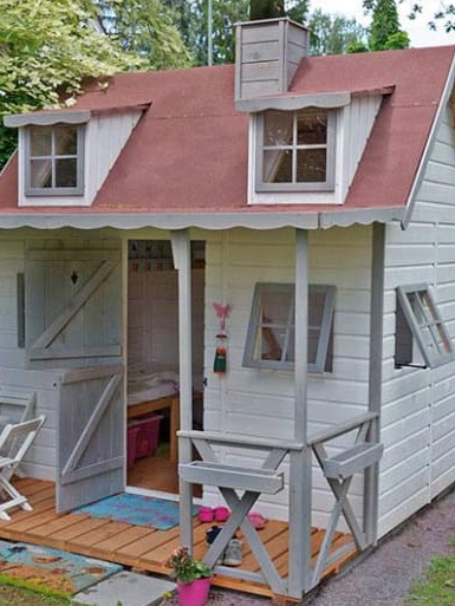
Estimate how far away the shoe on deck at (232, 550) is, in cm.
576.2
